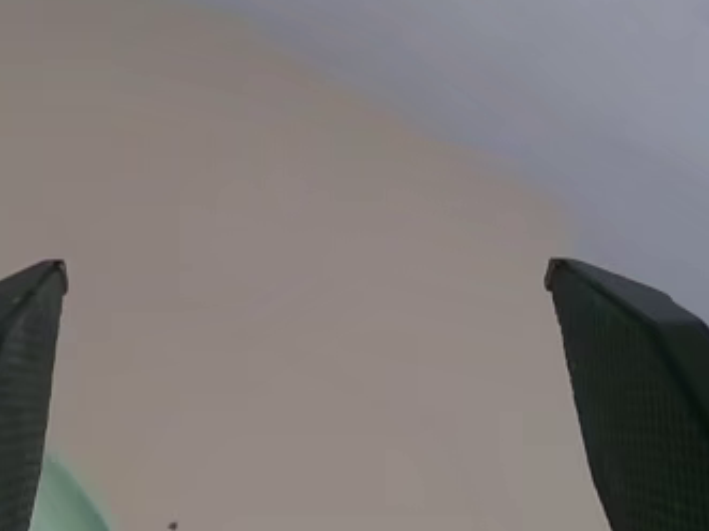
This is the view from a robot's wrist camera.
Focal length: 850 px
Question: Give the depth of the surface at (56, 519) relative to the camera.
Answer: 301 millimetres

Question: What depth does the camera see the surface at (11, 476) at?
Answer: 95 millimetres

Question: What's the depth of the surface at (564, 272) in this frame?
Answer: 128 millimetres

